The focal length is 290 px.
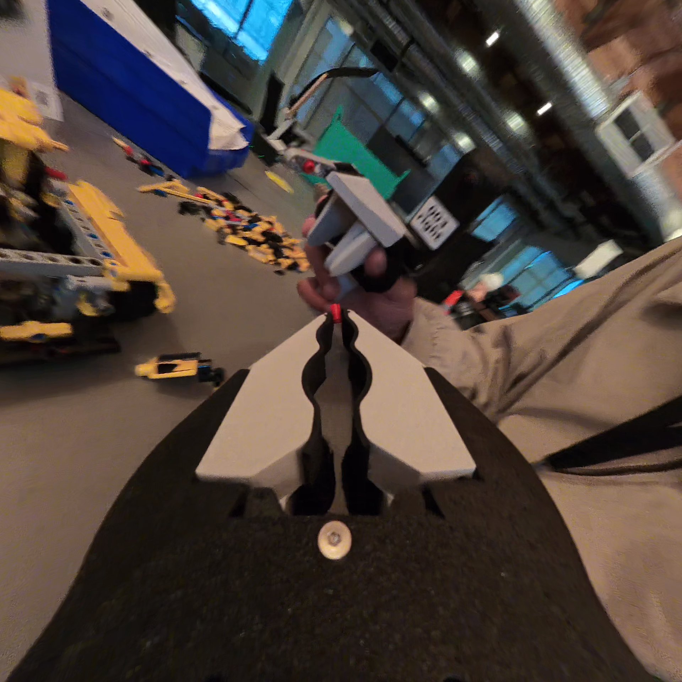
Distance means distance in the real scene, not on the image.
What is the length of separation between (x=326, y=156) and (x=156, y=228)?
1.204m

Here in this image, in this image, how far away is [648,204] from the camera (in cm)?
310.0

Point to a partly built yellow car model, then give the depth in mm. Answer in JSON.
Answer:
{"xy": [92, 251], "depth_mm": 157}

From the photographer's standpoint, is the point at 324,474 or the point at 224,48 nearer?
the point at 324,474

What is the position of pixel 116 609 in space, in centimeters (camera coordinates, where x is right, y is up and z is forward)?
(-3.3, -3.9, 4.2)

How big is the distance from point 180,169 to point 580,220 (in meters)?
6.322

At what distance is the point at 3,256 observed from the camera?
12.3cm

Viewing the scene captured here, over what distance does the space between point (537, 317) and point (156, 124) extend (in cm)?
58.2

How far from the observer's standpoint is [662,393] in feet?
0.790

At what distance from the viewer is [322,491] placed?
197mm

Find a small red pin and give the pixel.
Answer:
(335, 315)

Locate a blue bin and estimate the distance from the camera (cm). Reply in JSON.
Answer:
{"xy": [140, 88], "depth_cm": 36.3}

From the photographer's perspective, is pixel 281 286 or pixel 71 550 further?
pixel 281 286

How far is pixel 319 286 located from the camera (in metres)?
0.261

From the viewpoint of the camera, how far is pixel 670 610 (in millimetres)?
154

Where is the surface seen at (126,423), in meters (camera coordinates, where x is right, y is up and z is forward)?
(-0.114, -0.044, 0.152)

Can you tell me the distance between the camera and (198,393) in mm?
192

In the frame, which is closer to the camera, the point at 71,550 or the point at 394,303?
the point at 71,550

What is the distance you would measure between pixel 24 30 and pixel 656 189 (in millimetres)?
4695

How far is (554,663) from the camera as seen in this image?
0.038 metres

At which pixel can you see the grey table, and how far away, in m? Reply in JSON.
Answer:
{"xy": [92, 461], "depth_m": 0.132}
